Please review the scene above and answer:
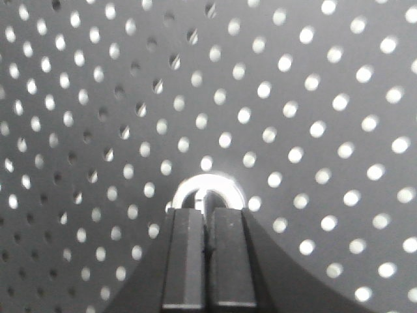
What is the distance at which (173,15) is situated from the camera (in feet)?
0.546

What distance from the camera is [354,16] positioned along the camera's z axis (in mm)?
150

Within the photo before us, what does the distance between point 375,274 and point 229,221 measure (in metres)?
0.095

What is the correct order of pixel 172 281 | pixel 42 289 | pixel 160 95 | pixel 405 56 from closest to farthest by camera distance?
pixel 172 281 → pixel 405 56 → pixel 160 95 → pixel 42 289

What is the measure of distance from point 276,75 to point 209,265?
104mm

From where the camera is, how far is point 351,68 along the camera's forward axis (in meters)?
0.152

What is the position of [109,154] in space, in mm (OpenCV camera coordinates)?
(-56, 5, 185)

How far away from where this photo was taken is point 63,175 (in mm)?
181

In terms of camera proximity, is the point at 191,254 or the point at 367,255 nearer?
the point at 191,254

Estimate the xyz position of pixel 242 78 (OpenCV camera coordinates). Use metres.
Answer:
(0.017, -0.034, 0.162)

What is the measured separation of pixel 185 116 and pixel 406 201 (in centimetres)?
11.3

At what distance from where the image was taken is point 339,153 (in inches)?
6.10

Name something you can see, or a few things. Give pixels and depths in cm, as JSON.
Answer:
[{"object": "shiny round metal knob", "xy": [221, 183], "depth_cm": 16.1}]

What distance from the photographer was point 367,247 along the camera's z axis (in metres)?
0.154

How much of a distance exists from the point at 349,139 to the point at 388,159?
1.9 centimetres

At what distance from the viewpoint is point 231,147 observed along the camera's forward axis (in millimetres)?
164

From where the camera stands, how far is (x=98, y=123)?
18.9cm

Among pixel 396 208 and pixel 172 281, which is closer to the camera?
pixel 172 281
